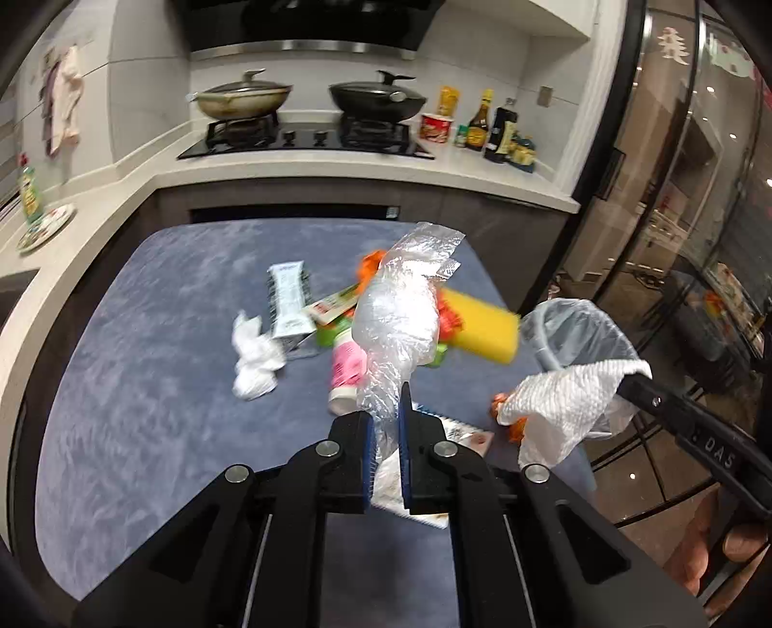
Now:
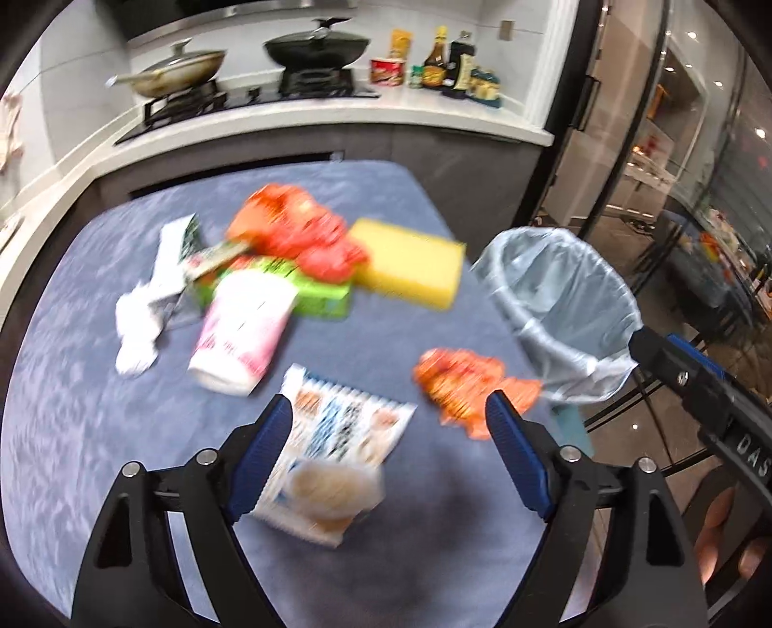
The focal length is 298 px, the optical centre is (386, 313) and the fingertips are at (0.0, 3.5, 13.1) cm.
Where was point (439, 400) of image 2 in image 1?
[507, 428]
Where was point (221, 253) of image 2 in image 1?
[342, 304]
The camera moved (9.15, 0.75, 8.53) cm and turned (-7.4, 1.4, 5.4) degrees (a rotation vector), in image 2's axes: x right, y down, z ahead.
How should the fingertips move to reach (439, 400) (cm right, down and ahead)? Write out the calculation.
Match in image 1: (507, 428)
Lens distortion: too large to triangulate
Depth ≈ 20.1 cm
Right of the camera ≈ 3.7 cm
Down from the camera ≈ 6.1 cm
Offset = (right, down, depth) - fingertips = (3.7, 6.1, 20.1) - (0.0, 3.5, 13.1) = (3.7, 2.6, 7.0) cm
Between the fingers? no
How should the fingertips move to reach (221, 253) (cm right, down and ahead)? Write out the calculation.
Match in image 1: (342, 304)
Lens distortion: too large to triangulate
Depth ≈ 24.2 cm
Right of the camera ≈ -15.3 cm
Down from the camera ≈ -5.6 cm
Offset = (right, down, depth) - fingertips = (-15.3, -5.6, 24.2) - (0.0, 3.5, 13.1) = (-15.3, -9.1, 11.1) cm
Between the fingers? no
